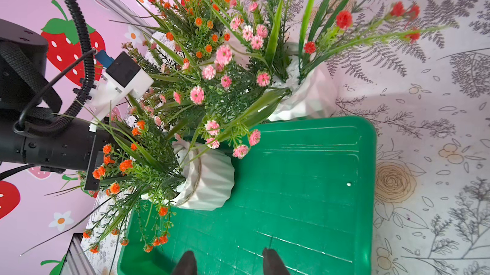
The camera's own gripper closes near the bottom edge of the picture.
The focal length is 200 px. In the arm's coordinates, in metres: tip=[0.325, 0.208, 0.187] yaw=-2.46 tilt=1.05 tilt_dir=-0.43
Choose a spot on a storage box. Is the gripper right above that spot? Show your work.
Storage box: at (302, 190)
Spot straight below the gripper: (328, 255)
Gap right in the image: about -0.018 m
Gap up in the image: about 0.069 m
Image right, in the arm's axes = (cos(yaw), sin(yaw)) = (cos(-2.46), sin(-2.46)) = (-0.777, -0.630)
Image up, in the arm's axes = (-sin(yaw), cos(yaw)) = (0.630, -0.777)
Move = gap right * image right + gap up * image up = -0.018 * (-0.777, -0.630) + 0.069 * (0.630, -0.777) = (0.057, -0.042) m
Goal = tip + move = (0.325, 0.208) + (0.057, -0.042) = (0.382, 0.166) m
Distance to move = sqrt(0.057^2 + (-0.042)^2) = 0.071 m
Lined up (within 0.02 m)? 0.071 >= 0.02, so no
